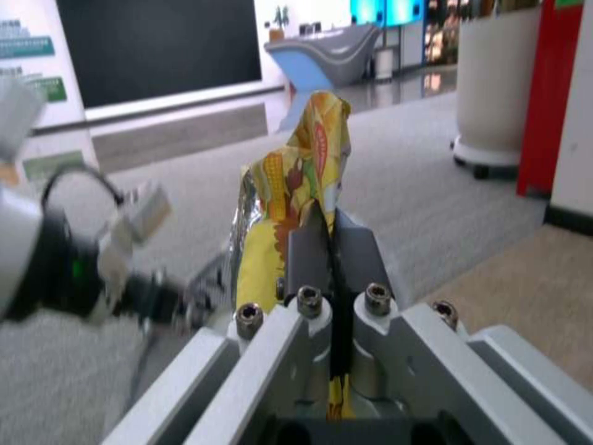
(1) Say the depth of the spot at pixel 519,223.
Solution: 1.07 m
(2) Hey, which is nearer the camera, the spot at pixel 411,178 or the spot at pixel 546,180?
Solution: the spot at pixel 546,180
(3) Report the depth difference of the spot at pixel 485,156 with respect to the spot at pixel 98,378.
Solution: 0.58 m
(4) What's the camera's distance to the spot at pixel 422,154?
Solution: 1.72 m
(5) How far away does the spot at pixel 509,100 sit from the point where this was shot?
Solution: 1.22 m
(6) Measure the spot at pixel 509,100 to the spot at pixel 98,378, straight line.
Solution: 1.60 m
(7) Roughly how far is the spot at pixel 485,156 from the spot at pixel 519,223 in the actual scene?
Solution: 0.35 m
